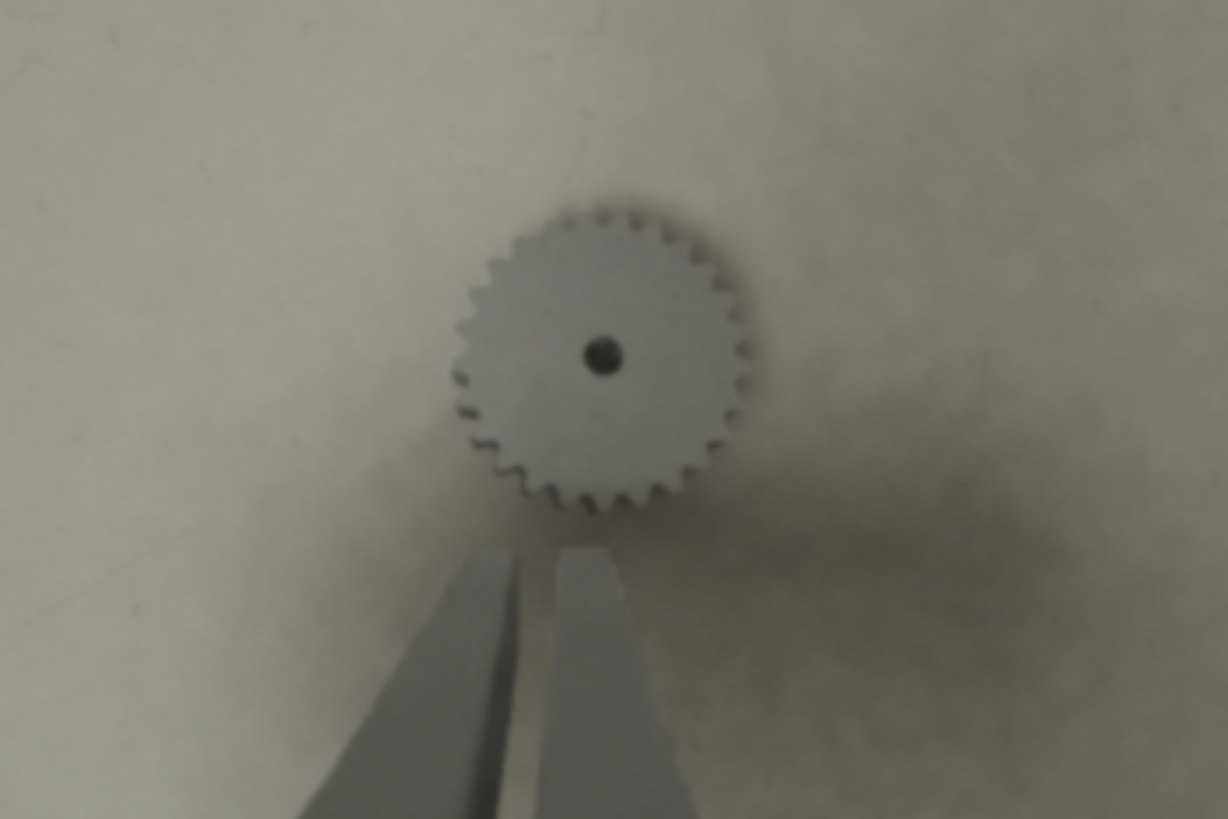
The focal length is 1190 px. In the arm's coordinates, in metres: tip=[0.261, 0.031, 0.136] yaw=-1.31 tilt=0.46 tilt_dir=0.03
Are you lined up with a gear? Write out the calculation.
Gear: pixel (627, 327)
Spot straight below the gripper: (523, 591)
Gap right in the picture ~ 0.015 m
Gap up in the picture ~ 0.042 m
Picture right, in the arm's axes = (cos(yaw), sin(yaw)) = (cos(-1.31), sin(-1.31)) = (0.258, -0.966)
Picture up, in the arm's axes = (-sin(yaw), cos(yaw)) = (0.966, 0.258)
Move = gap right * picture right + gap up * picture up = 0.015 * (0.258, -0.966) + 0.042 * (0.966, 0.258) = (0.044, -0.004) m
Goal = tip + move = (0.261, 0.031) + (0.044, -0.004) = (0.305, 0.027) m
Length of the move = sqrt(0.044**2 + (-0.004)**2) = 0.044 m
Lined up (within 0.02 m)? 0.044 >= 0.02, so no
